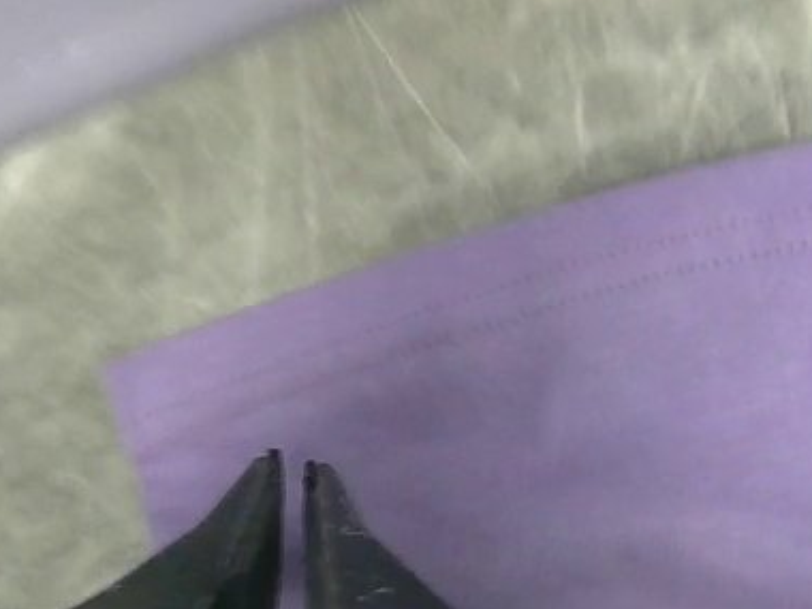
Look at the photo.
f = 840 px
lateral correction for the lilac cloth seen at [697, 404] - right
remaining stroke from the gripper tips to the lilac cloth - 15 millimeters
